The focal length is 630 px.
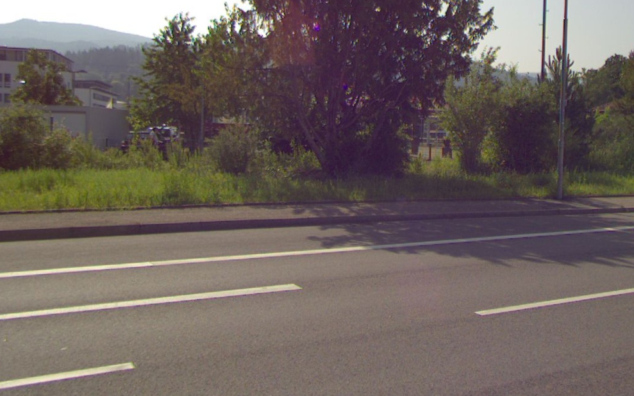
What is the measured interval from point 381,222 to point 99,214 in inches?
194

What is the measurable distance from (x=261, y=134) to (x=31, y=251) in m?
13.6

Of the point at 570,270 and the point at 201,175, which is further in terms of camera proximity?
the point at 201,175

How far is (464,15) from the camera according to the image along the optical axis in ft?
54.7

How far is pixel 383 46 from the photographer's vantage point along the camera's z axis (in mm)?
17190

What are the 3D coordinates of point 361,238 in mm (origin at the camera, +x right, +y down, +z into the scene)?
(716, 607, 9908)

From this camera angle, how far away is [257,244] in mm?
9425

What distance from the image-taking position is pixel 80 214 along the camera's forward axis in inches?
436

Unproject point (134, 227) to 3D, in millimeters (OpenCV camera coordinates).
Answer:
(-2961, 444, 10760)

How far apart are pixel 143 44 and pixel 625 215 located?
91.8ft

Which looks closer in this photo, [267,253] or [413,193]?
[267,253]

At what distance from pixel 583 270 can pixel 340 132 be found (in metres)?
9.84

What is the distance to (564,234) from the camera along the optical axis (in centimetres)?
1042

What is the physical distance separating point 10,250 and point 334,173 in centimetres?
877

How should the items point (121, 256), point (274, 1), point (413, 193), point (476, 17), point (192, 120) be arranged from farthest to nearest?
point (192, 120), point (476, 17), point (274, 1), point (413, 193), point (121, 256)

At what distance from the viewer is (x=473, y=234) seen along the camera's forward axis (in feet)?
34.0

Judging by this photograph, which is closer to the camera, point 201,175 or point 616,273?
point 616,273

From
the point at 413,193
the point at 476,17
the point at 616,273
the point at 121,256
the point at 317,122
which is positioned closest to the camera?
the point at 616,273

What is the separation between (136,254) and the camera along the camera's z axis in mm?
8479

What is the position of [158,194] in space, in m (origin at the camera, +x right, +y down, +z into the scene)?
(-3.06, -0.09, 12.67)

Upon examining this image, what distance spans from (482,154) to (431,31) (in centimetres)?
555

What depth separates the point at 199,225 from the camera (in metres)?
11.2

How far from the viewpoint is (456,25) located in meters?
16.5
